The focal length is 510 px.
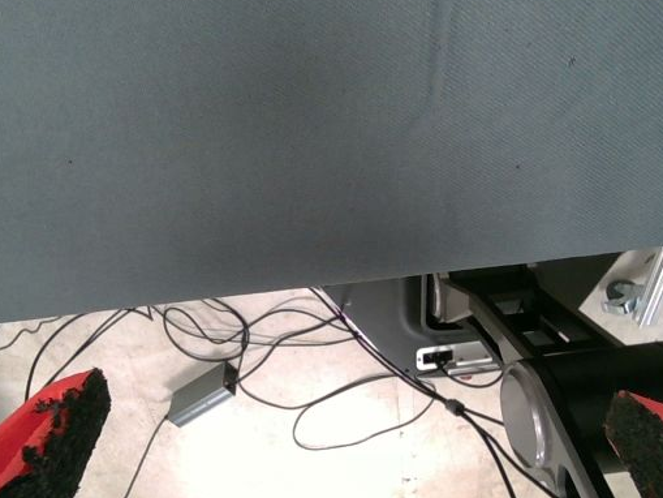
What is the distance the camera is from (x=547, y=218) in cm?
20.2

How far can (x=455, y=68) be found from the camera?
6.70 inches

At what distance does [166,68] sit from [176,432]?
1520 mm

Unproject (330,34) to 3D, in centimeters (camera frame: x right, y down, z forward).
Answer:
(-0.1, -6.6, 16.1)

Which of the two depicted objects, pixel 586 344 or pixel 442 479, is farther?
pixel 442 479

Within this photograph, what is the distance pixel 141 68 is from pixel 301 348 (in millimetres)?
1244

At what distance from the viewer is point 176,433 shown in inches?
58.70

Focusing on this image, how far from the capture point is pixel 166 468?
157.2 cm

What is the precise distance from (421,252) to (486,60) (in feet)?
0.24

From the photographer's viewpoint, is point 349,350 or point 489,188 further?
point 349,350

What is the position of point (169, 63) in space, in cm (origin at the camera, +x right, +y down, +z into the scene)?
(-5.1, -5.8, 16.0)

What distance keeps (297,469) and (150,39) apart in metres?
1.67

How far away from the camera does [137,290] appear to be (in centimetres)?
20.0

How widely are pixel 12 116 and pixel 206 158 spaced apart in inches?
2.49

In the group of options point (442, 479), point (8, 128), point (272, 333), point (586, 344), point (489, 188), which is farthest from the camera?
point (442, 479)

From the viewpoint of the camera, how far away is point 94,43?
155 millimetres

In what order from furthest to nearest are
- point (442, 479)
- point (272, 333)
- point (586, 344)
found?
point (442, 479) > point (272, 333) > point (586, 344)

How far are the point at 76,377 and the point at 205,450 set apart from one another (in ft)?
5.30

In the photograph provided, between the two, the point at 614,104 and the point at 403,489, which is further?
the point at 403,489

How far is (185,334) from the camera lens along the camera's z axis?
4.275 ft

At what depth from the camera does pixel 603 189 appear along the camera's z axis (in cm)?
19.8

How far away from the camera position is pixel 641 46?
0.17 meters

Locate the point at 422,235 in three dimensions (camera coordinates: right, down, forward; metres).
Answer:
(0.035, -0.005, 0.200)
